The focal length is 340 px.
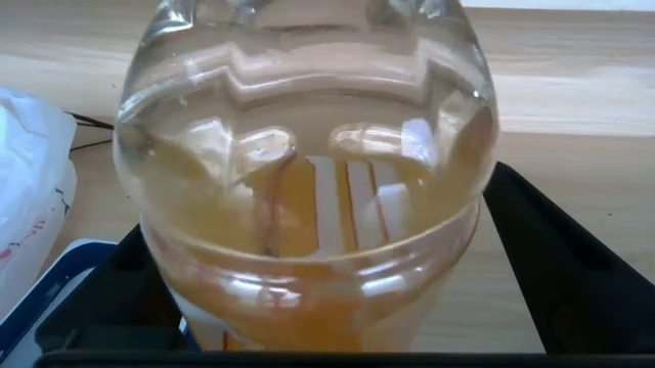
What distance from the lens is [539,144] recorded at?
427 mm

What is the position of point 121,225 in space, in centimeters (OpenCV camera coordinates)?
(-17.4, 3.5, 28.7)

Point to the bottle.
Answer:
(306, 204)

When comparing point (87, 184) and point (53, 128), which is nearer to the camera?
point (53, 128)

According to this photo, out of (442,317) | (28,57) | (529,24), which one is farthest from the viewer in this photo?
(28,57)

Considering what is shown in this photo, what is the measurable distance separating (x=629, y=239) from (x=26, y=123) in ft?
1.736

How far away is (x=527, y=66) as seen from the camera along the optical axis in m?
0.384

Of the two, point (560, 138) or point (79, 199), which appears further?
point (560, 138)

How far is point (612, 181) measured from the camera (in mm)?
361

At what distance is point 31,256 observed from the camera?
0.759 feet

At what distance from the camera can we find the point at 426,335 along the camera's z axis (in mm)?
210

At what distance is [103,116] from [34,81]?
0.086 m

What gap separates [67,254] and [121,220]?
13.1 cm

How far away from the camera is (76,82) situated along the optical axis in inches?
16.89

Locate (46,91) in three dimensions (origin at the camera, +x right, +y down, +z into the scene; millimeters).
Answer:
(-363, -122, 437)

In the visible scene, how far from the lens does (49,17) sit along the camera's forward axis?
1.256 ft

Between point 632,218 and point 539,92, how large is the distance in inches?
6.70

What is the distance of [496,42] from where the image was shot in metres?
0.369
